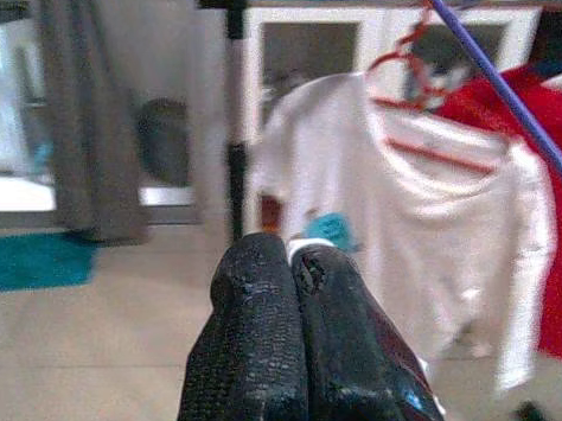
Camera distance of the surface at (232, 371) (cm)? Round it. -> 6
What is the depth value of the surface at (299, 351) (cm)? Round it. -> 6
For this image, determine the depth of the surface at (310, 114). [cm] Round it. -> 65
